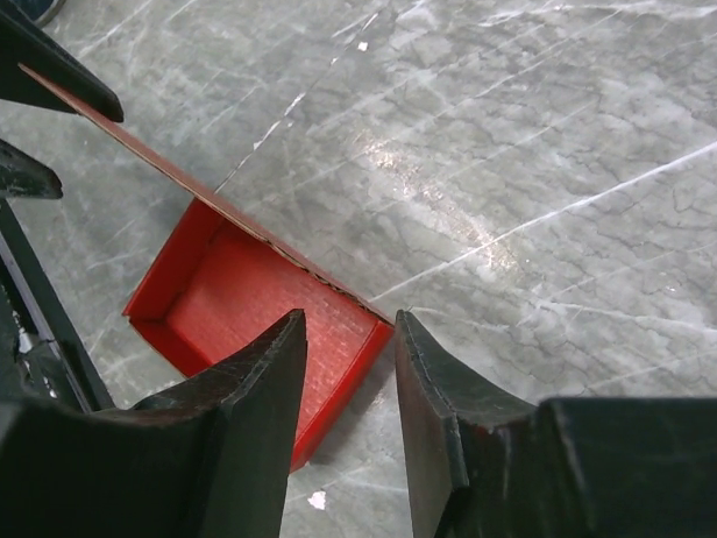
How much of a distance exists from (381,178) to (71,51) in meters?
0.300

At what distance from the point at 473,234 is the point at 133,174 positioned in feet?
0.760

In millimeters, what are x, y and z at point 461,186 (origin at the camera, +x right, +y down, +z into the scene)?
(51, -40, 224)

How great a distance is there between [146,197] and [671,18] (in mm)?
307

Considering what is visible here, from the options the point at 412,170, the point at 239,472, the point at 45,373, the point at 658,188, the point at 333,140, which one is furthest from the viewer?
the point at 45,373

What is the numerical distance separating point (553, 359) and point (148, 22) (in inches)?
14.03

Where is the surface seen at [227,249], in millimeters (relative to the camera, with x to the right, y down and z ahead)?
(-76, -11, 266)

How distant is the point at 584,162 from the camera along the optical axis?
0.675 ft

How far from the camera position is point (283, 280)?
0.248 m

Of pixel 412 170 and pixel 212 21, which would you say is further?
pixel 212 21

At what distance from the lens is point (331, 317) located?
0.233 meters

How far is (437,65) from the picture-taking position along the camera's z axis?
243 mm

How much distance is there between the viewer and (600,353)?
0.618ft

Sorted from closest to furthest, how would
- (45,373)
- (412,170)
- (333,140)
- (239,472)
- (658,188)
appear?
(239,472) → (658,188) → (412,170) → (333,140) → (45,373)

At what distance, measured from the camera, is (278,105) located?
276 millimetres

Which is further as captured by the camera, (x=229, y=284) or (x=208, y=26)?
(x=208, y=26)

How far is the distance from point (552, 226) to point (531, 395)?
0.247 ft

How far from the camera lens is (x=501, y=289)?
208 mm

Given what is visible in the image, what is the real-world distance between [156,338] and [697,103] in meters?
0.289

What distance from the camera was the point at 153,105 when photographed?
317 mm

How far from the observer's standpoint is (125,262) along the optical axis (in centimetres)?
29.6

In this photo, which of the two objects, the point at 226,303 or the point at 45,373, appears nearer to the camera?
the point at 226,303

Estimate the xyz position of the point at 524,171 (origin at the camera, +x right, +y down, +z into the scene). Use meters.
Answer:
(0.079, -0.046, 0.215)
